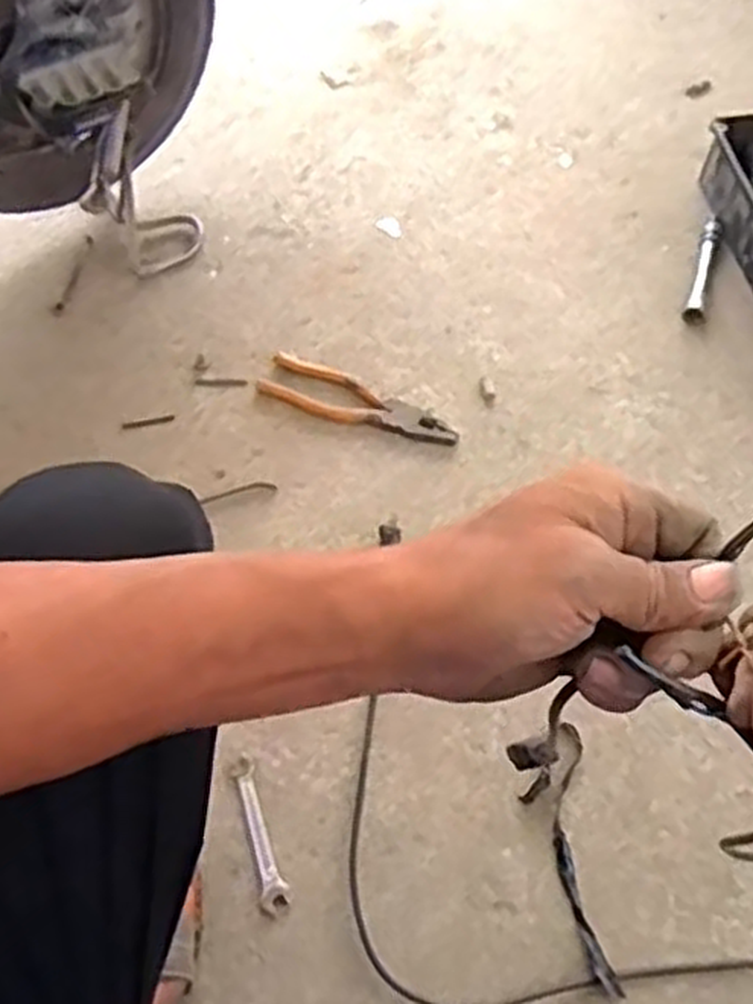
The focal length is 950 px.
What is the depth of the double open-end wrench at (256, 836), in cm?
72.2
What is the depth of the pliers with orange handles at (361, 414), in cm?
89.9
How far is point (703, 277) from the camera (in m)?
0.957
